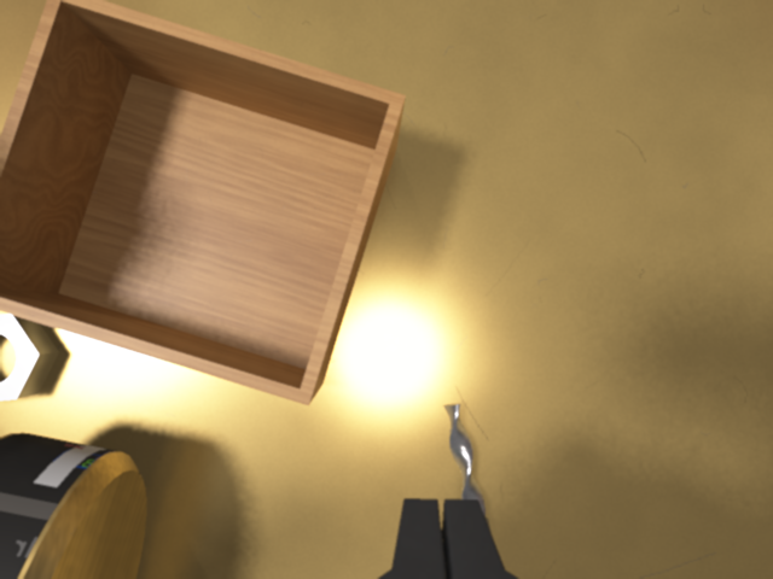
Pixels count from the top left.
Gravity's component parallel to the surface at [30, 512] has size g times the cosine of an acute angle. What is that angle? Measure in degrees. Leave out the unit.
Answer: 37
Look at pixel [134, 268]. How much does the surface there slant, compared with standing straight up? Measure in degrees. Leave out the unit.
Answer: 90
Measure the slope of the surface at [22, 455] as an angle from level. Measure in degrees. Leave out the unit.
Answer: 77
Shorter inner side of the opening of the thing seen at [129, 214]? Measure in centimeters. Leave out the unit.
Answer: 7.5
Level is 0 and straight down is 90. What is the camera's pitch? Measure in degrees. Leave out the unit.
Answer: 87
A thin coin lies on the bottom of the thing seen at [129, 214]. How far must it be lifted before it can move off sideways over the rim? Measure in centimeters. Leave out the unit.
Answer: 5.0
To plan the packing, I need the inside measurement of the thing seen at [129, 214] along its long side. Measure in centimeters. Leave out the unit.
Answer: 8.6
